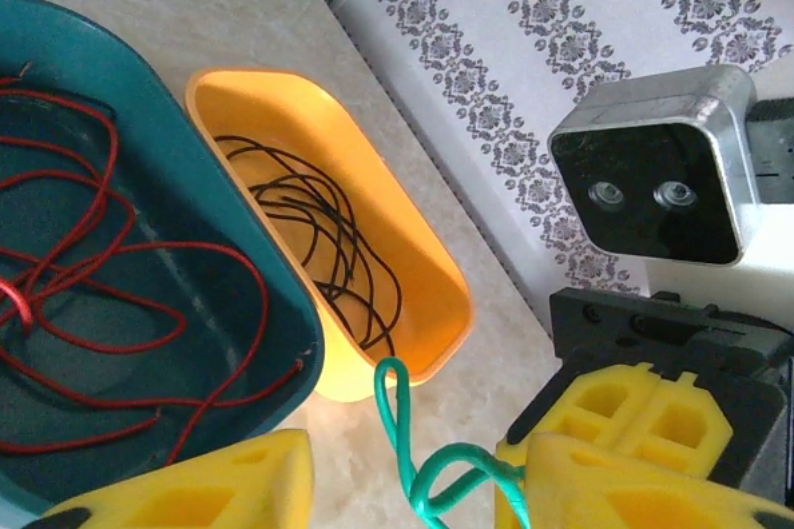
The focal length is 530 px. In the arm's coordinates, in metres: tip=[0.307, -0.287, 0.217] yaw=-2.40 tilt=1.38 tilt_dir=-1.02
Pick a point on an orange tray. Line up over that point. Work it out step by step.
Orange tray: at (444, 282)
Going straight down, the gripper lands: below the image
Offset right in the image ≈ 0.161 m
Offset up in the image ≈ 0.266 m
Image right, in the arm's axes = (cos(yaw), sin(yaw)) = (cos(-2.40), sin(-2.40)) = (-0.737, -0.675)
Image up, in the arm's axes = (-sin(yaw), cos(yaw)) = (0.675, -0.737)
Move = offset right × image right + offset up × image up = 0.161 × (-0.737, -0.675) + 0.266 × (0.675, -0.737) = (0.061, -0.305) m
New position = tip + move = (0.307, -0.287) + (0.061, -0.305) = (0.368, -0.592) m
Length of the move = √(0.061² + (-0.305)²) = 0.311 m
Lined up to begin with (within 0.02 m)? 0.311 ≥ 0.02, so no
